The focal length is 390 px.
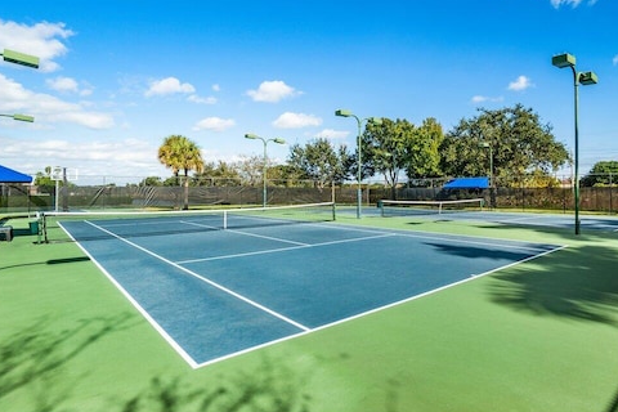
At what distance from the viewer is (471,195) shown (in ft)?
117

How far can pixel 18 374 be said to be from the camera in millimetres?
4226

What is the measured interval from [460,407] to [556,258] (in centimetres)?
828

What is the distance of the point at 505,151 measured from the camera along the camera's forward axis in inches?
1678

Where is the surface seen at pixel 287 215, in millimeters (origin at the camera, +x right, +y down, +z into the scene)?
(-1307, 593, 26514)

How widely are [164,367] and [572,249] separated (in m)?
11.5

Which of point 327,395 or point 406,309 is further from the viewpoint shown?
point 406,309

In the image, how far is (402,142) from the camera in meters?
54.0

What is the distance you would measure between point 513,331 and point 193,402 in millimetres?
3784

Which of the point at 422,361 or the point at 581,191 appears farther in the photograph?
the point at 581,191

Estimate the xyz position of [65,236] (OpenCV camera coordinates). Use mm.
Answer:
(-9484, 1135, 16515)

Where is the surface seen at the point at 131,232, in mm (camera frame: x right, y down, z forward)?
(-7392, 1066, 17513)

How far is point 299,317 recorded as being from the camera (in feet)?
18.6

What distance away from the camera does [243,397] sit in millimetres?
3550

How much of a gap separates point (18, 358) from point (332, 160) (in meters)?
56.6

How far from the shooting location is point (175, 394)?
12.0 feet

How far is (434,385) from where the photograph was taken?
142 inches

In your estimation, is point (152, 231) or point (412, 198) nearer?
point (152, 231)

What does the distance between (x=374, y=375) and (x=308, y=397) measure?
0.72 metres

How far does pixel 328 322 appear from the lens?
17.7 feet

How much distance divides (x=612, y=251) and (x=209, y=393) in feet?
38.4

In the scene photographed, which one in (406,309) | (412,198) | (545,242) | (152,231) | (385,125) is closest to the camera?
(406,309)

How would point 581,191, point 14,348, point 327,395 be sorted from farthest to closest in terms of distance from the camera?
point 581,191
point 14,348
point 327,395
